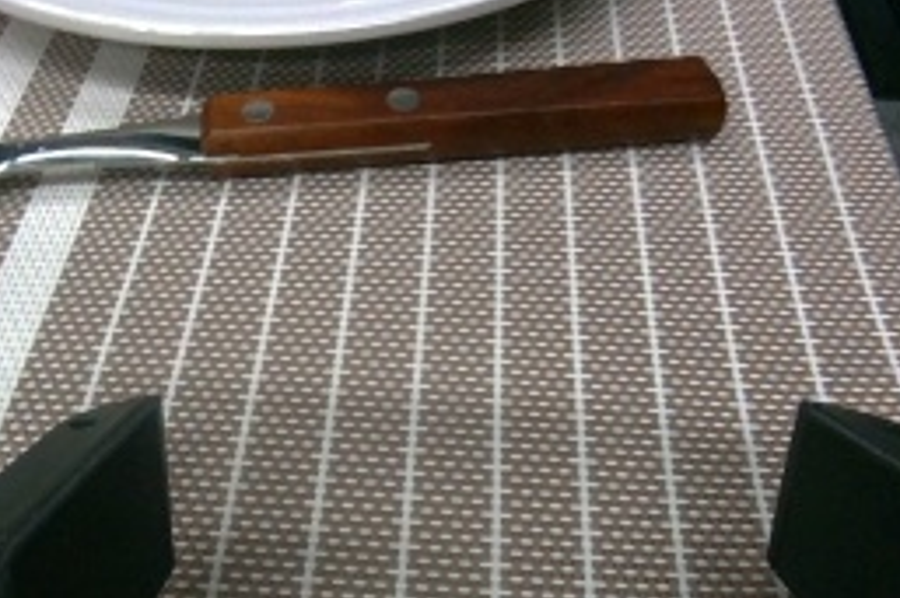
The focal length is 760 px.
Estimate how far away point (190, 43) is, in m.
0.14
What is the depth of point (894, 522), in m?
0.07
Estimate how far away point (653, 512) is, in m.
0.11
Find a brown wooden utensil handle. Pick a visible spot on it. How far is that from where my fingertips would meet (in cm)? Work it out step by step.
Where the fingertips would meet: pixel (454, 463), depth ≈ 11.2 cm
Brown wooden utensil handle: pixel (590, 106), depth ≈ 13.8 cm
Ahead = object depth - fingertip depth = 13.8 - 11.2 = 2.6 cm
Right of the fingertips ≈ 2.7 cm
Down from the fingertips ≈ -6.3 cm
Distance = sqrt(ahead^2 + right^2 + down^2) = sqrt(2.6^2 + 2.7^2 + (-6.3)^2) = 7.3 cm
